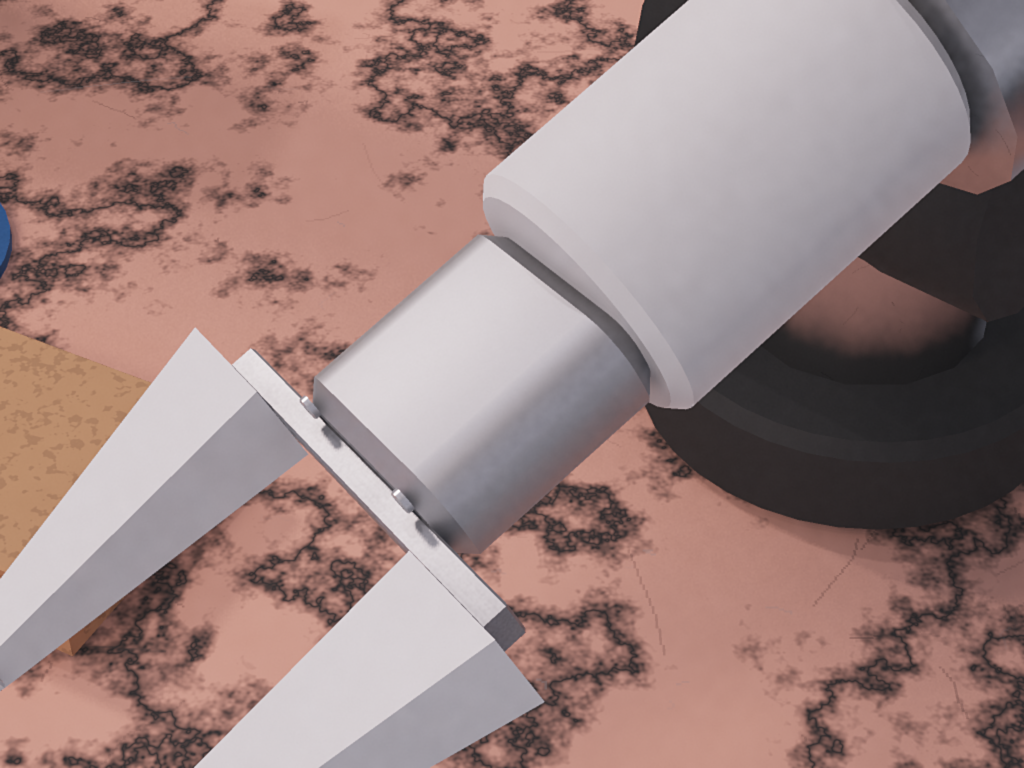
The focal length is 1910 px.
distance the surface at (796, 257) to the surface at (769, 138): 23mm
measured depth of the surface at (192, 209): 669mm
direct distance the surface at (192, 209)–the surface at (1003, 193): 306mm
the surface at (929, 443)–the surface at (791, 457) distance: 38mm
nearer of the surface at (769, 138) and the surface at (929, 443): The surface at (769, 138)
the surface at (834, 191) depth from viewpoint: 345mm
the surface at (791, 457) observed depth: 539mm
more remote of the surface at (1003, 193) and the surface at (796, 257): The surface at (1003, 193)
